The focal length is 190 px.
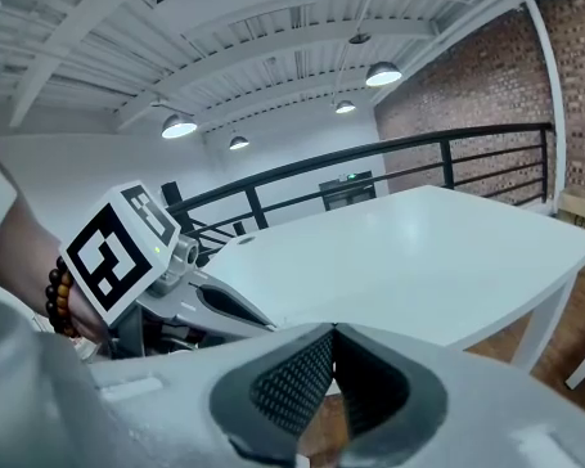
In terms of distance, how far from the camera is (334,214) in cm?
64.0

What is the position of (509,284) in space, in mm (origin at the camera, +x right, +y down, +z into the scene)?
(256, 69, 141)

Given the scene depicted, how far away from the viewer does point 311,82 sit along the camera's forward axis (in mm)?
3679

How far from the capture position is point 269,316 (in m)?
0.284

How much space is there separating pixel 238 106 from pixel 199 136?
6.213 ft

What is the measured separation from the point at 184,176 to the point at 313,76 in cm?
383.1

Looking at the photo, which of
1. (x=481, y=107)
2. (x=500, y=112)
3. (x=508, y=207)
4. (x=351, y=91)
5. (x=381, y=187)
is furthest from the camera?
(x=381, y=187)

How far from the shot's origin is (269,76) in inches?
132.00

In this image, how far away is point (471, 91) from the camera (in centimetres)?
165.5

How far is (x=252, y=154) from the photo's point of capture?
218.08 inches

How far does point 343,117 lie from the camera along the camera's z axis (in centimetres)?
497.0

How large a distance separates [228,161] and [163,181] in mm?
2250

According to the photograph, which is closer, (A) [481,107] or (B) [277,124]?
(A) [481,107]

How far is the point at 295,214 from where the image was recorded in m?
6.055

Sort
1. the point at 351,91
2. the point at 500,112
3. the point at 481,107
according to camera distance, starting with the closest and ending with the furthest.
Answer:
1. the point at 500,112
2. the point at 481,107
3. the point at 351,91

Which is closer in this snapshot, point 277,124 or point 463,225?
point 463,225

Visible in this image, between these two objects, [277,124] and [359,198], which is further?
[359,198]

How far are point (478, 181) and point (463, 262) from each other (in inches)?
135.91

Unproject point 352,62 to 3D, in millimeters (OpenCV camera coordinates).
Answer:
(1127, -3722, 3159)

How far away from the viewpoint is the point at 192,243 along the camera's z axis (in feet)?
0.614

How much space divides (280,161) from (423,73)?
13.962ft

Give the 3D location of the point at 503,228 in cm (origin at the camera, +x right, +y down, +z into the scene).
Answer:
(37.9, -0.5, 22.6)

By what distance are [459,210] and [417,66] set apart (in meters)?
4.378
